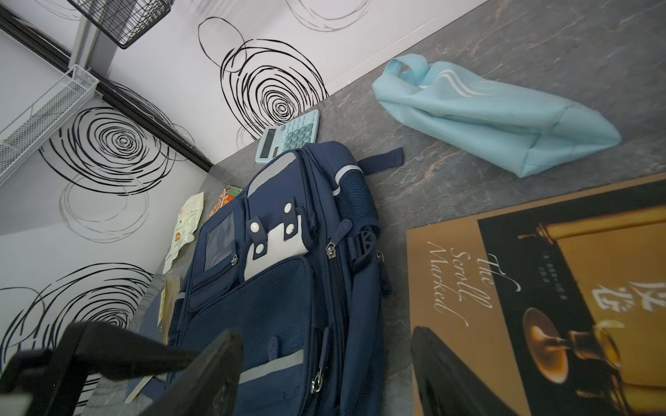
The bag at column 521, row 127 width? 7.4 cm.
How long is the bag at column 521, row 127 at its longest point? 22.5 cm.
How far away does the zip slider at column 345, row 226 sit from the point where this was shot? 25.3 cm.
